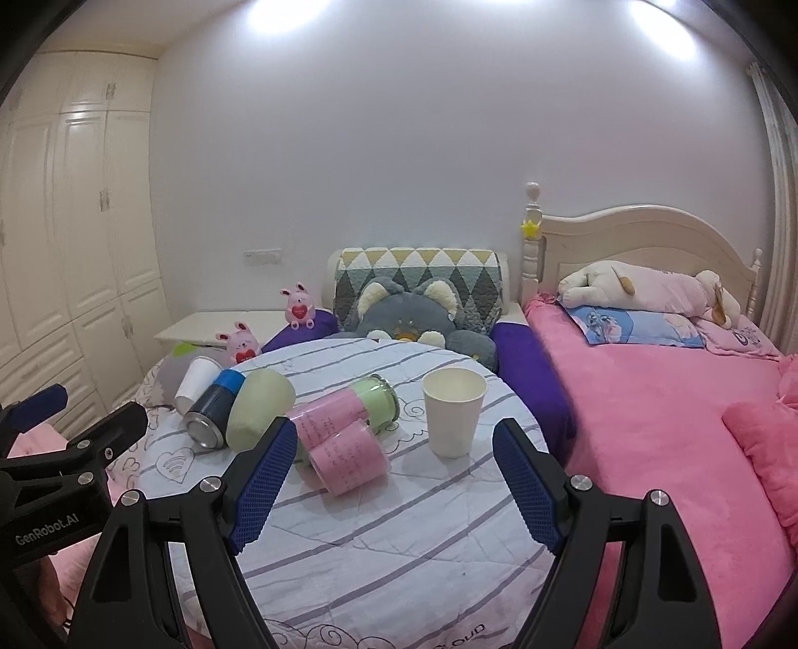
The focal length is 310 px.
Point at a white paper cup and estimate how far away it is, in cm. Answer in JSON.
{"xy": [453, 391], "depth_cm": 34.4}
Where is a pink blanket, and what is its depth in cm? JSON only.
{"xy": [649, 406], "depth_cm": 54.6}
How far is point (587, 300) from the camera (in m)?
0.963
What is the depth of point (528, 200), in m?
1.084
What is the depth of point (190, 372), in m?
0.399
